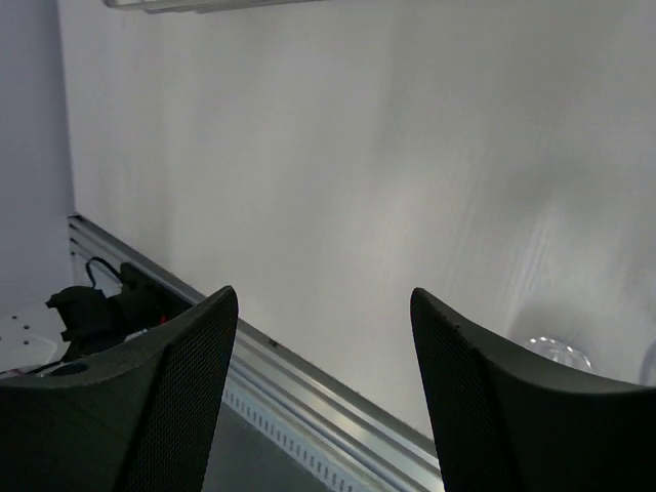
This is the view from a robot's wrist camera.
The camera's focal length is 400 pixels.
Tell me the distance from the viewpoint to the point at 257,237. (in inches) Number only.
17.6
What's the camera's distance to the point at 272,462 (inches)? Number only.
20.5
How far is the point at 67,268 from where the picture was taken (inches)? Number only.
31.6
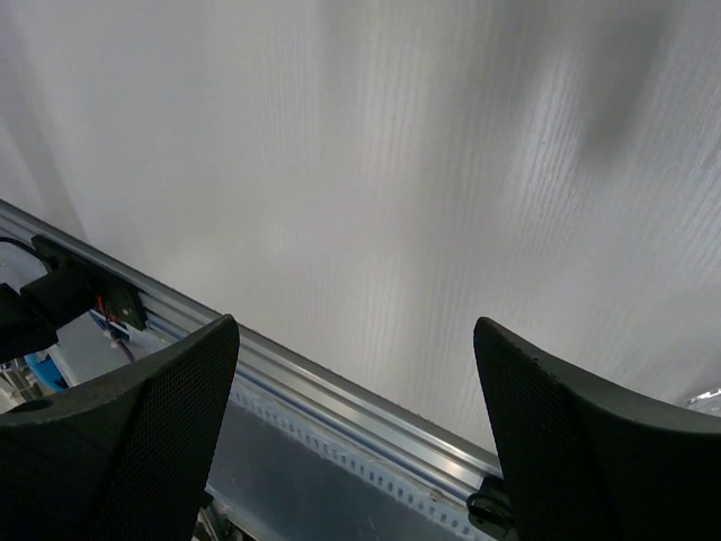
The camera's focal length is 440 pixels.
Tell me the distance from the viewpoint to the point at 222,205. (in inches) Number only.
13.0
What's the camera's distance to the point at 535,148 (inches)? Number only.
7.5
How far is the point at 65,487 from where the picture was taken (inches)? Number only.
2.5
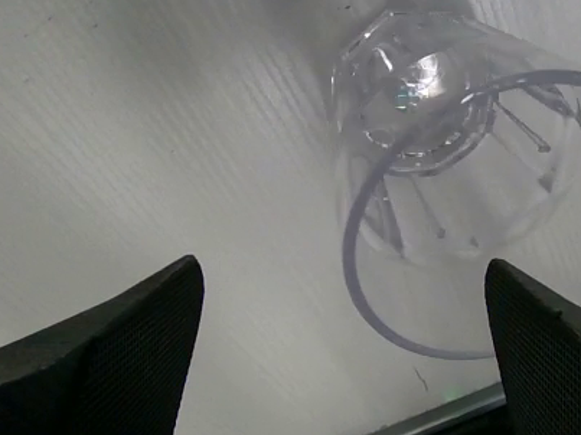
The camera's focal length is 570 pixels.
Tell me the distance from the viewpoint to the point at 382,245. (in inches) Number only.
9.6
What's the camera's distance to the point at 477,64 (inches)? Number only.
7.8
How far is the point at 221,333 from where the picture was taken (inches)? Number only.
10.7
